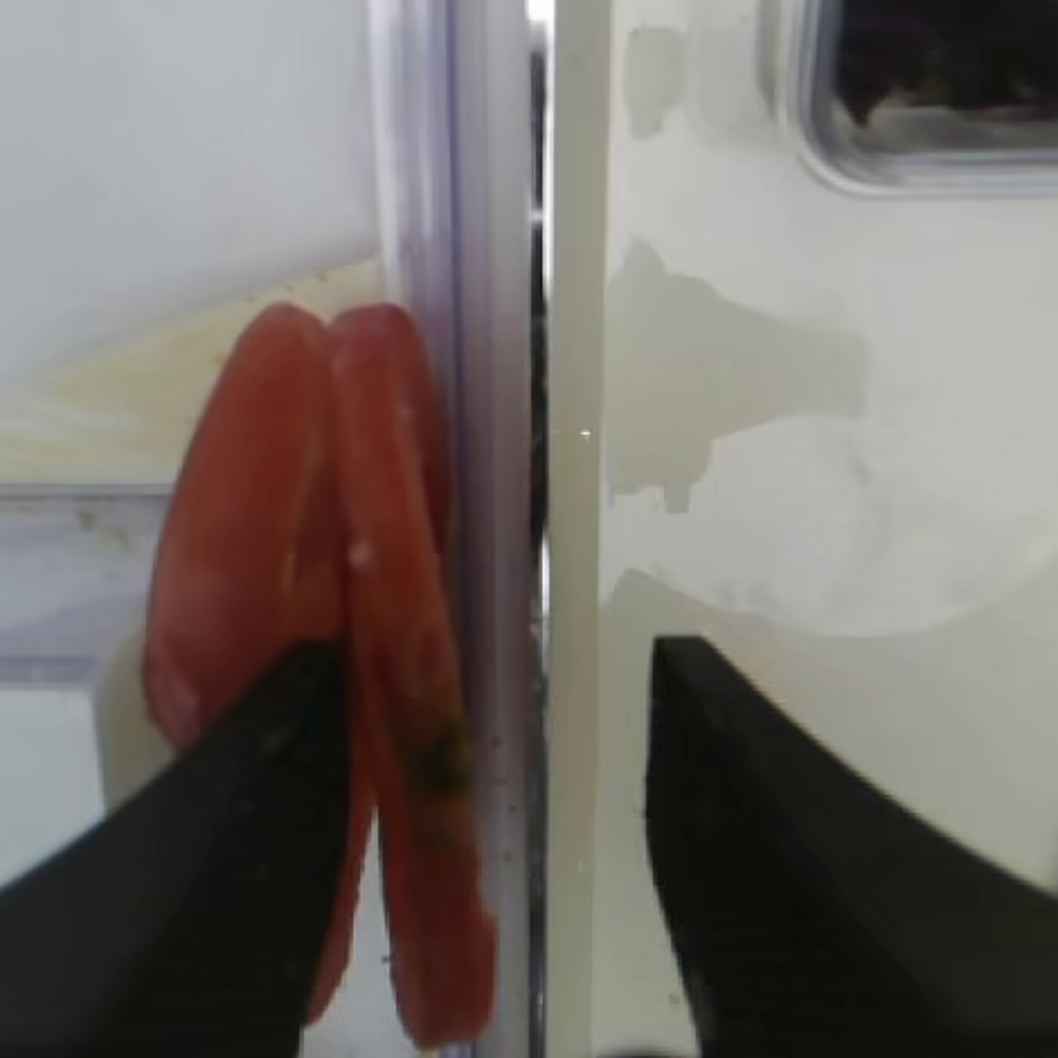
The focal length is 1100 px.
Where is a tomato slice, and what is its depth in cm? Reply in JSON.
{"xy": [390, 471], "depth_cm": 11.3}
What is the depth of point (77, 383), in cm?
17.1
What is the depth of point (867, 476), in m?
0.168
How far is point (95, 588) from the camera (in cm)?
18.2
